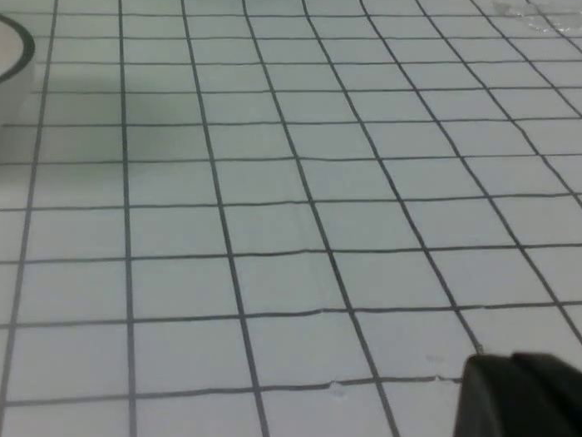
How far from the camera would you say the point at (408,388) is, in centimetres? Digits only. 30.9
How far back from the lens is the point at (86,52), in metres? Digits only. 0.518
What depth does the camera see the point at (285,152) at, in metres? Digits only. 0.441
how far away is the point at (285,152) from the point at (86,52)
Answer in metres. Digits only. 0.178
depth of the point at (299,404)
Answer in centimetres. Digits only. 29.5
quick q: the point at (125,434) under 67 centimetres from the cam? Yes.
